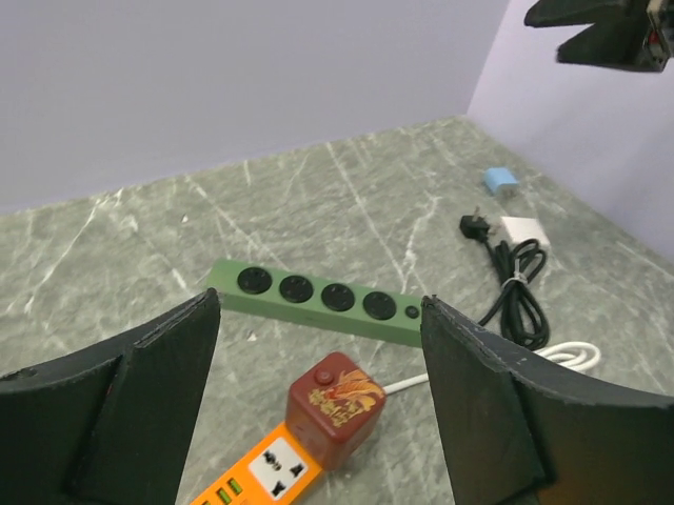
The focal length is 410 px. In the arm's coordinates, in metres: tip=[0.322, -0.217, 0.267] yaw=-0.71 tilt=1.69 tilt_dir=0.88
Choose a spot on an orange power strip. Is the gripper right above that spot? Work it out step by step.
Orange power strip: at (263, 473)
Going straight down, the gripper lands at: (282, 494)
Gap right in the image ≈ -0.016 m
Gap up in the image ≈ 0.013 m
Image right, in the arm's axes = (cos(yaw), sin(yaw)) = (cos(-0.71), sin(-0.71)) = (0.758, -0.652)
Image up, in the arm's axes = (-sin(yaw), cos(yaw)) = (0.652, 0.758)
Move = gap right × image right + gap up × image up = -0.016 × (0.758, -0.652) + 0.013 × (0.652, 0.758) = (-0.004, 0.020) m
New position = tip + move = (0.322, -0.217) + (-0.004, 0.020) = (0.318, -0.197) m
Length of the move = √((-0.004)² + 0.020²) = 0.02040 m
Lined up (within 0.02 m)? 0.02040 ≥ 0.02, so no
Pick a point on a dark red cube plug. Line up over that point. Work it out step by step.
Dark red cube plug: at (335, 408)
Going straight down, the gripper lands at: (282, 494)
Gap right in the image ≈ 0.029 m
Gap up in the image ≈ 0.038 m
Image right, in the arm's axes = (cos(yaw), sin(yaw)) = (cos(-0.71), sin(-0.71)) = (0.758, -0.652)
Image up, in the arm's axes = (-sin(yaw), cos(yaw)) = (0.652, 0.758)
Move = gap right × image right + gap up × image up = 0.029 × (0.758, -0.652) + 0.038 × (0.652, 0.758) = (0.047, 0.010) m
New position = tip + move = (0.322, -0.217) + (0.047, 0.010) = (0.369, -0.207) m
Length of the move = √(0.047² + 0.010²) = 0.048 m
Lined up to begin with (within 0.02 m)? 0.048 ≥ 0.02, so no
